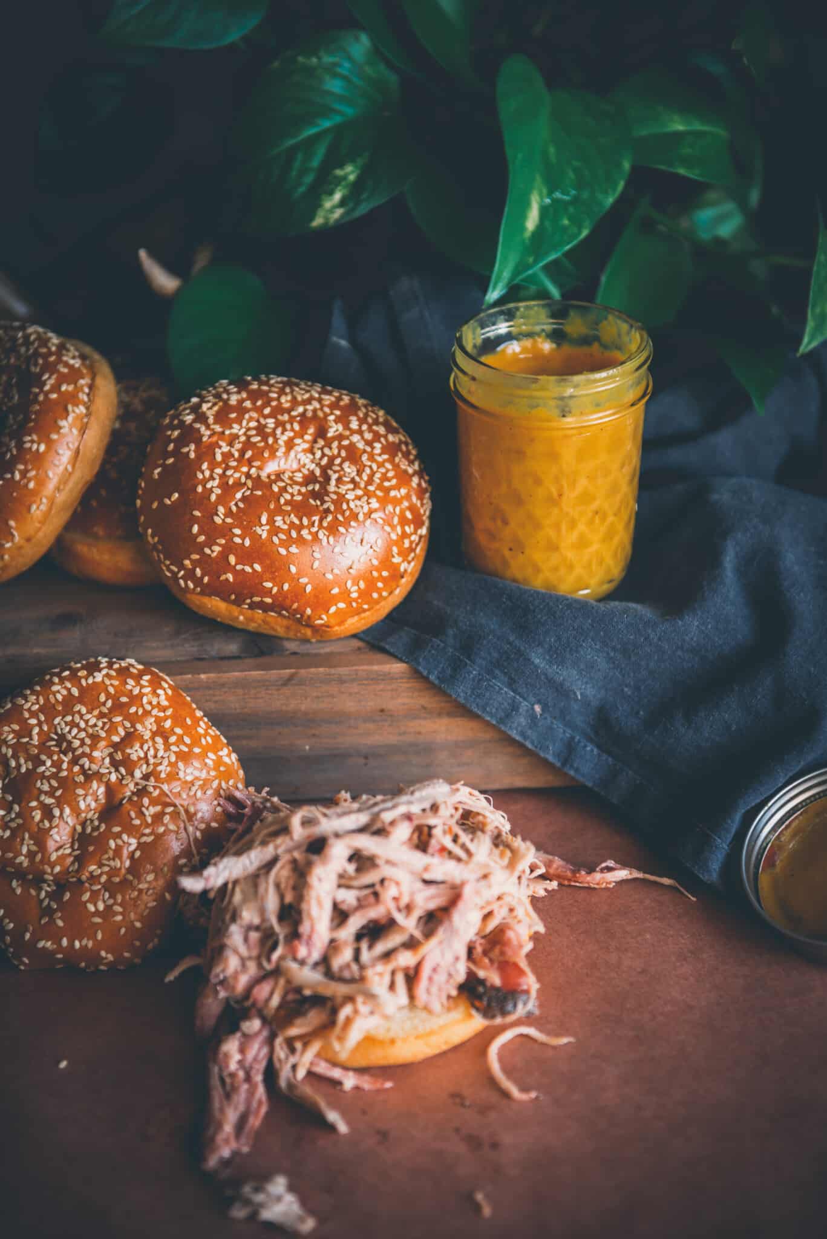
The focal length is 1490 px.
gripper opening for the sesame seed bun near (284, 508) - 9.8 cm
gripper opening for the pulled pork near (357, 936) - 10.6 cm
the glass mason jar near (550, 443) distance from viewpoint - 50.4 cm
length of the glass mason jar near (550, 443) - 10.1 cm
